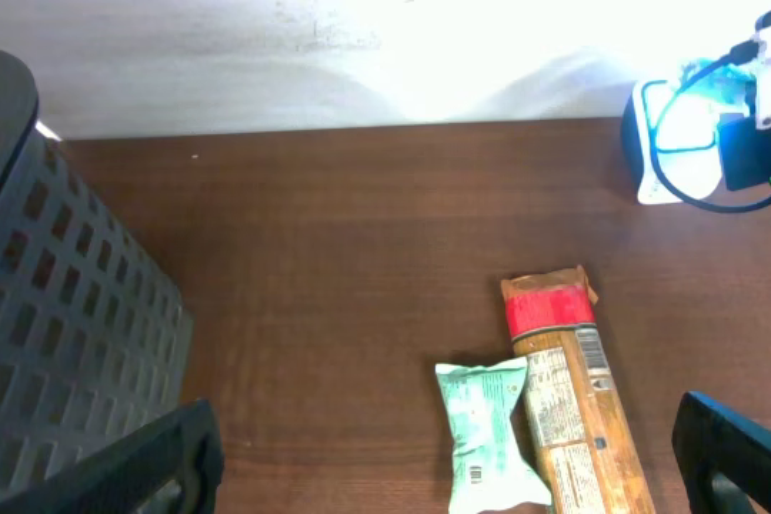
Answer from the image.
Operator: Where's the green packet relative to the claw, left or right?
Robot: right
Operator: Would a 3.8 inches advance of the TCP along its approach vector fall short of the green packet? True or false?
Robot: true
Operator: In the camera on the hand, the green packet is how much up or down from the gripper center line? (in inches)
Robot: 10 inches down
